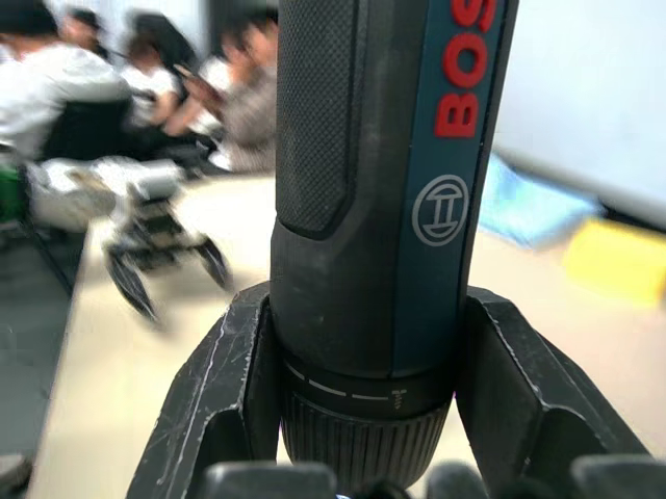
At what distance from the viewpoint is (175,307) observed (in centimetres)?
40.8

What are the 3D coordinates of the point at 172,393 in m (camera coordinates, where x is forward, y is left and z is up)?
(0.061, 0.025, -0.022)

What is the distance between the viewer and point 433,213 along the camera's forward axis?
0.204 feet

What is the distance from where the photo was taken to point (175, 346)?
35.6 cm

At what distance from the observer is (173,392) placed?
6.1 cm

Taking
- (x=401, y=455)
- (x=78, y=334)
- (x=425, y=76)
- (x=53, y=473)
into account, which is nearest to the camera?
(x=425, y=76)

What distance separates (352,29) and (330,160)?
18 mm

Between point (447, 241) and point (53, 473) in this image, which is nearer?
point (447, 241)

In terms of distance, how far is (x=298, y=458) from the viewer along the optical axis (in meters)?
0.085

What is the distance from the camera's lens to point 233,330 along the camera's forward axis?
0.072 meters

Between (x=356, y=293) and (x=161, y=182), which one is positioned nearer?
(x=356, y=293)

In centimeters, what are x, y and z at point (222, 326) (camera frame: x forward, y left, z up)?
(7.3, 2.0, -1.4)

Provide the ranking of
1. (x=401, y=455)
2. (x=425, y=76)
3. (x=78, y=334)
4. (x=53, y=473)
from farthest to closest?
(x=78, y=334)
(x=53, y=473)
(x=401, y=455)
(x=425, y=76)

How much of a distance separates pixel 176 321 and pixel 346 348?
1.175 ft

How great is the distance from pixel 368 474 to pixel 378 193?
0.055 metres

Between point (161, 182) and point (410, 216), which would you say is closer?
point (410, 216)

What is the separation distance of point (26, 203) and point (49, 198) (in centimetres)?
2.6

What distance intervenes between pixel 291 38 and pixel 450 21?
0.075 feet

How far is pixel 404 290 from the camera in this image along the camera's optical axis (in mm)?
64

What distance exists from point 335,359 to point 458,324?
0.079 ft

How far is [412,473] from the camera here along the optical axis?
0.275 ft

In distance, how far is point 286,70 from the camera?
63 millimetres

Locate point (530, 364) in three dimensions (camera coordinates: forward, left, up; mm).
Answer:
(62, -30, -18)
